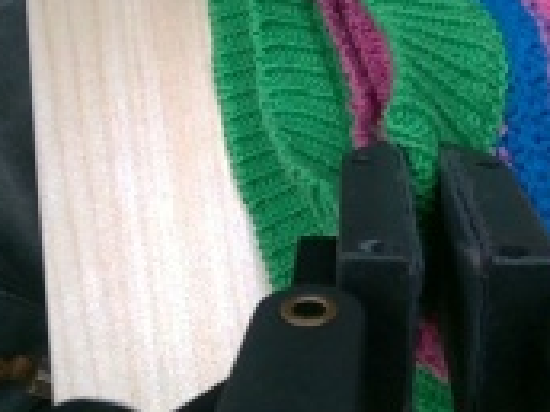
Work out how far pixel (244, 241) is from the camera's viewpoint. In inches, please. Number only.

6.1

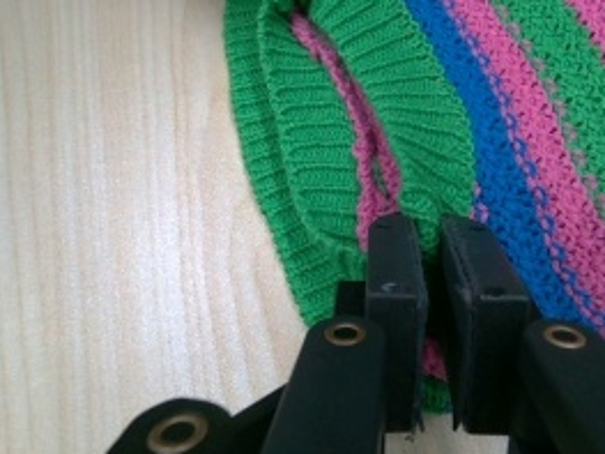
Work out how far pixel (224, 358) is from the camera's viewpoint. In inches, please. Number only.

4.8

